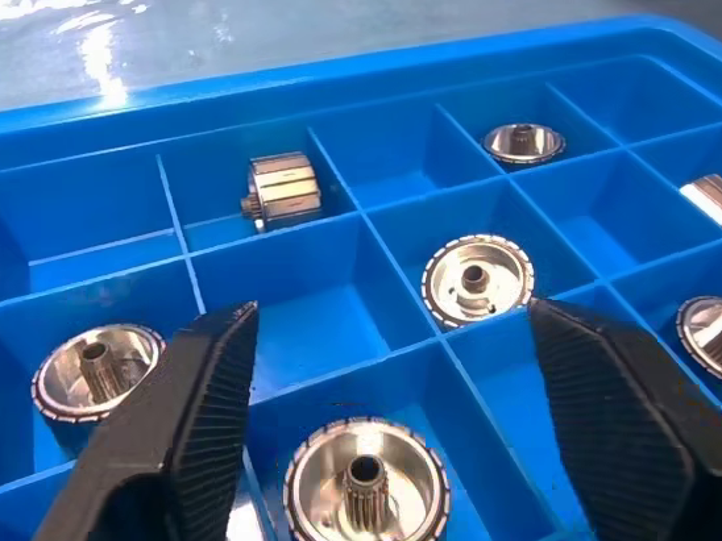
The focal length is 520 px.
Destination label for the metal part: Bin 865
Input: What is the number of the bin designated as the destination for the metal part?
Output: Bin 865
Input: Let me know the depth of the roller at <366, 492>. Reply in plain English.
Output: The distance from the camera to the roller at <366, 492> comes out to 11.5 cm.
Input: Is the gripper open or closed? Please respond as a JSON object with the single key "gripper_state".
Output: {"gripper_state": "open"}
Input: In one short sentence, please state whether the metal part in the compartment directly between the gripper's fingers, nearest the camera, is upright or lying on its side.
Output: The metal part is upright, with its open side facing up.
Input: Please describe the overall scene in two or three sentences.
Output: A blue tray divided into a grid of compartments holds several round, shiny metal parts with toothed central shafts, while other compartments are empty. Two dark gripper fingers extend into view from the lower part of the photo. A grey, reflective surface is visible beyond the tray.
